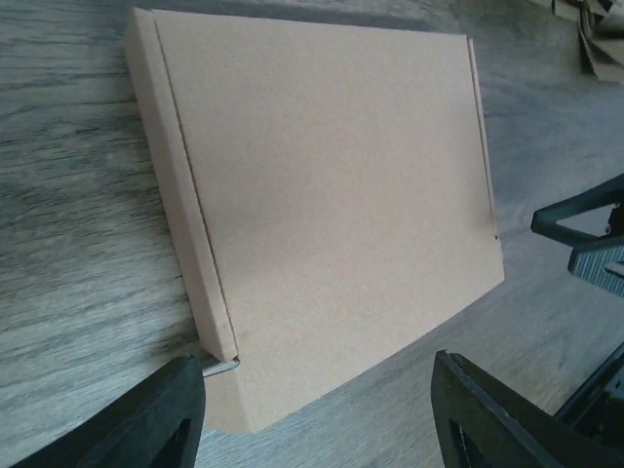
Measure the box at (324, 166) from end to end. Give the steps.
Physical size ≈ 16.2 cm
Edge pixels: (293, 22), (368, 368)
Apparent size = √((368 − 293)² + (368 − 22)²) = 354 px
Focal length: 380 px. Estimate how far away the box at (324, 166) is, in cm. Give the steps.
Depth = focal length × physical size ÷ apparent size = 380 × 16.2 ÷ 354 = 17.4 cm
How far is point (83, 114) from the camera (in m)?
0.14
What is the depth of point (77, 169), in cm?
14.4
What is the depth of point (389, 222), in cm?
19.5
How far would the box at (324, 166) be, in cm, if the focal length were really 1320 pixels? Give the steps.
Depth = focal length × physical size ÷ apparent size = 1320 × 16.2 ÷ 354 = 60.4 cm
